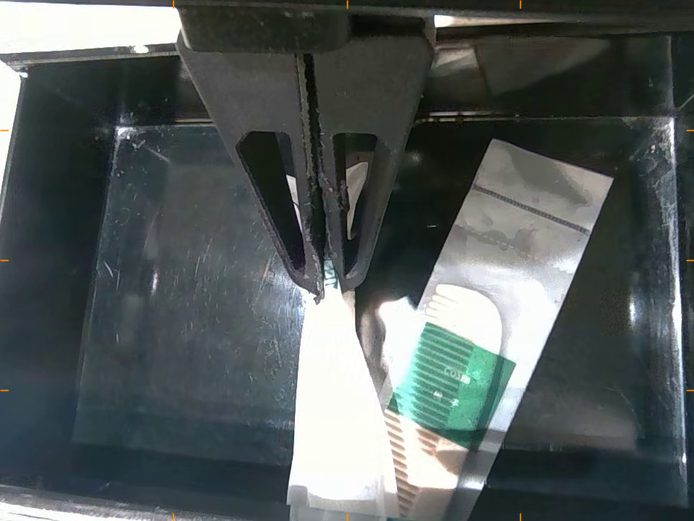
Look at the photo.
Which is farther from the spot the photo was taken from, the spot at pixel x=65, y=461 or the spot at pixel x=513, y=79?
the spot at pixel x=65, y=461
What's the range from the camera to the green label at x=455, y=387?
13.7 cm
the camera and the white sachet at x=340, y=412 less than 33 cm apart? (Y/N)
Y
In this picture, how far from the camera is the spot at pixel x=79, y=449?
16.3 cm
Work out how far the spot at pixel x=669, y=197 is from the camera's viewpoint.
13.7 cm
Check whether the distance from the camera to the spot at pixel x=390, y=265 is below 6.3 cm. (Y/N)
N
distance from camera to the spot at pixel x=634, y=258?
13.7 cm
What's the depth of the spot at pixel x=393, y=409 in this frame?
14.1 cm
